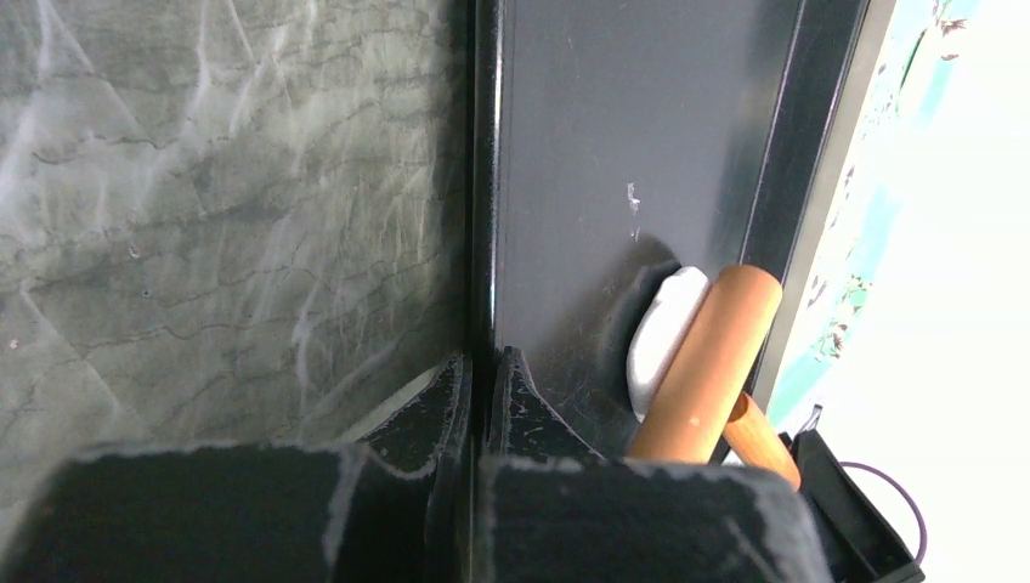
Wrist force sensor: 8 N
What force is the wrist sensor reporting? The wrist force sensor is reporting 8 N.
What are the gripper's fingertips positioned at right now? The fingertips are at the raised, shiny rim of a dark surface, though it is hard to tell whether they grip it.
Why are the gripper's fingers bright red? They aren't red; they're black.
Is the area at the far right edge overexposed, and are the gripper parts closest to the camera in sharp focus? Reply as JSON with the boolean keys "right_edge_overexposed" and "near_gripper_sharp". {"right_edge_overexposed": true, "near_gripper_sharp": false}
What would a ruler say the soft white dough at pixel (662,334) is, lengthwise? In cm, please. 6.8
